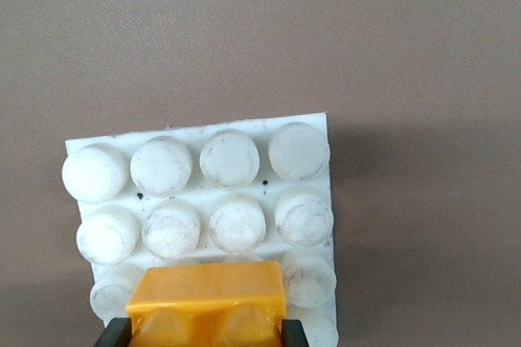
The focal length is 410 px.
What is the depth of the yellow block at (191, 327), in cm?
15.1
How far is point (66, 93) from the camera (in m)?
0.20
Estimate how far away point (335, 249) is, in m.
0.22
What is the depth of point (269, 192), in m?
0.20
